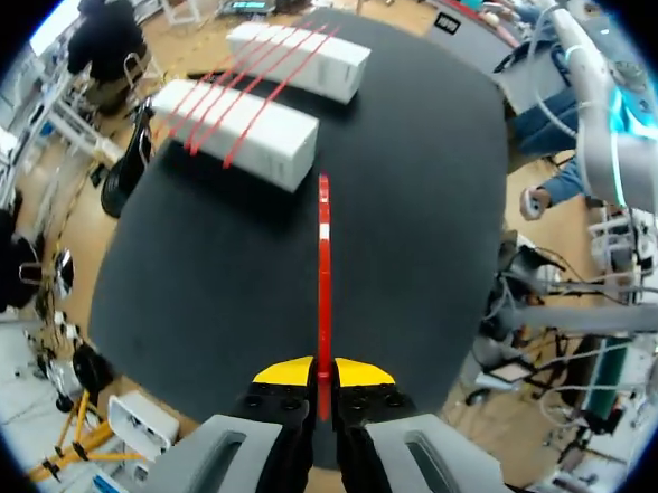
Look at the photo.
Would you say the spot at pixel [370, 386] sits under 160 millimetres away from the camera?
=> Yes
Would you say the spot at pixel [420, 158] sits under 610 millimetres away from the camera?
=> Yes
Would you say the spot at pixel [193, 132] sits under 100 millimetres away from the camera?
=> No
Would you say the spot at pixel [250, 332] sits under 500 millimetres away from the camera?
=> Yes
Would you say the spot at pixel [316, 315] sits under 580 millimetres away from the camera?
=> Yes
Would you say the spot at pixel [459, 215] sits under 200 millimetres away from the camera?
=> No
